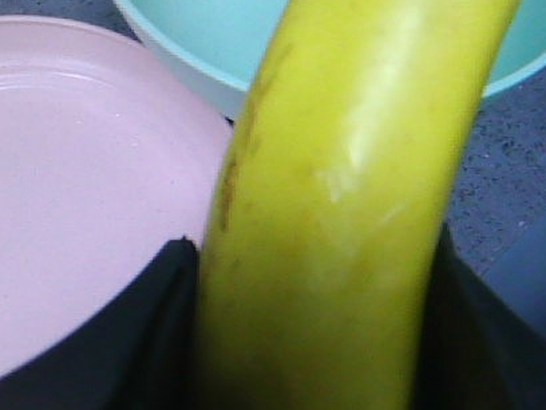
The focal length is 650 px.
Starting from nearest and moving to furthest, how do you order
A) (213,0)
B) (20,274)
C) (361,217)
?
(361,217) → (20,274) → (213,0)

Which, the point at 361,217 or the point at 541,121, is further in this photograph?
the point at 541,121

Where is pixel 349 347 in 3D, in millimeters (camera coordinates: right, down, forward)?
(11, 21, 99)

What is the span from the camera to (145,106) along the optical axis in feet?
0.951

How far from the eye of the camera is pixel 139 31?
212 mm

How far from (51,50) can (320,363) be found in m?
0.236

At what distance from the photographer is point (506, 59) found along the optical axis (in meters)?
0.239

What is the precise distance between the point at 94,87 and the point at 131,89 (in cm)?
1.7

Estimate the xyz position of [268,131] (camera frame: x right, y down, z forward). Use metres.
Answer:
(-0.001, -0.011, 0.100)

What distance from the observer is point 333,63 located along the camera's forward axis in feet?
0.323

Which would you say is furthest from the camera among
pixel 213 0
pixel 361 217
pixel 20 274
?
pixel 213 0

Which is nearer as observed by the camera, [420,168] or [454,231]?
[420,168]

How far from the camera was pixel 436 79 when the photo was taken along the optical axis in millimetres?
100

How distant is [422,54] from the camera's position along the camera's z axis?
0.098 meters

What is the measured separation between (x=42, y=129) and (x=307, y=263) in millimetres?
223

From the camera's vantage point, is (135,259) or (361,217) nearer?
(361,217)

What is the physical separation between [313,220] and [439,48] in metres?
0.033

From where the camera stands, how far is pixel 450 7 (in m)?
0.100

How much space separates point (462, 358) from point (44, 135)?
0.771 ft

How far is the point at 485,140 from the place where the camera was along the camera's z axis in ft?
0.979

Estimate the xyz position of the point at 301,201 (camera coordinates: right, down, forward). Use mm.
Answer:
(4, 0, 97)

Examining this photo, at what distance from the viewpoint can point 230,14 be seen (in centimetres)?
30.3
